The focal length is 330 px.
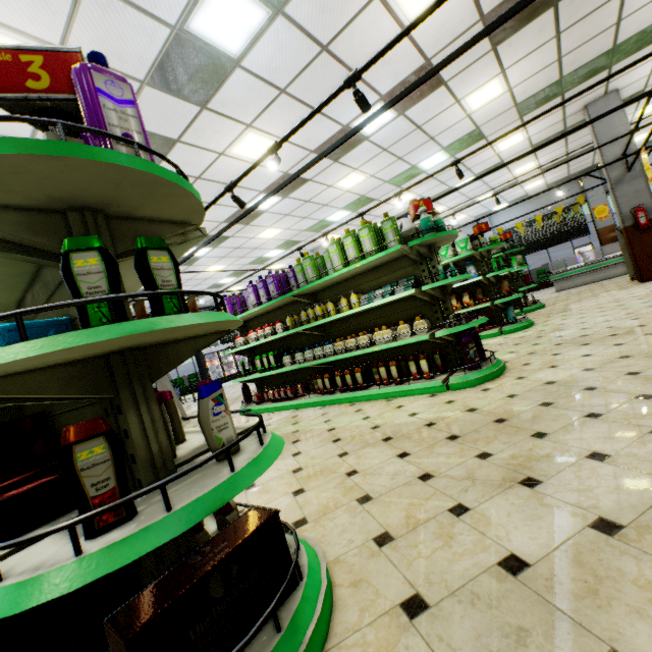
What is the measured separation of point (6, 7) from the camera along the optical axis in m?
3.14

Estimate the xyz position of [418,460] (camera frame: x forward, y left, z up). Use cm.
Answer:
(247, -70, -102)

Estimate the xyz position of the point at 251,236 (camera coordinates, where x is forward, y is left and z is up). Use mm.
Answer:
(11117, 2553, 3040)

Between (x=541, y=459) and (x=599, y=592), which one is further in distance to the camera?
(x=541, y=459)

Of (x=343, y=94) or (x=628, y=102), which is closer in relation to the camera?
(x=628, y=102)

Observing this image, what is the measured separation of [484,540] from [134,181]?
213 cm

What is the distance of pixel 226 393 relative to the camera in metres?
12.5

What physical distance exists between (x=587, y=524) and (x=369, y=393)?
10.9 ft

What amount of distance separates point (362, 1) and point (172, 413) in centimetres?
528

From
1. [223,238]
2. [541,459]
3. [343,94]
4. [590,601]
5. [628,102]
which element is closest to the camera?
[590,601]

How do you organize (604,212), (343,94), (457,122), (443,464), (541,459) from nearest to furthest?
(541,459) < (443,464) < (343,94) < (457,122) < (604,212)

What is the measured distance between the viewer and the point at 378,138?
7352mm

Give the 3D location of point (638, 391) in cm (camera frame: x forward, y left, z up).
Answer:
(253, -242, -51)

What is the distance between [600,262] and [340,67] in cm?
1301

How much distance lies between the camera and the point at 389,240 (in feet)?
14.5

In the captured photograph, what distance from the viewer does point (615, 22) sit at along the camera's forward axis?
5898 millimetres

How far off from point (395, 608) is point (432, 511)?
0.62 m

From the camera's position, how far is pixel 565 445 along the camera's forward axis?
2082 millimetres

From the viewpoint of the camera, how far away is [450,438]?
2.69m

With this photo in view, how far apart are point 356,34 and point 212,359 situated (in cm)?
1772

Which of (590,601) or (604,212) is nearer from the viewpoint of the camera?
(590,601)

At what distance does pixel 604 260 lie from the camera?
495 inches

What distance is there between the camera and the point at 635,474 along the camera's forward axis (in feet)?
5.39
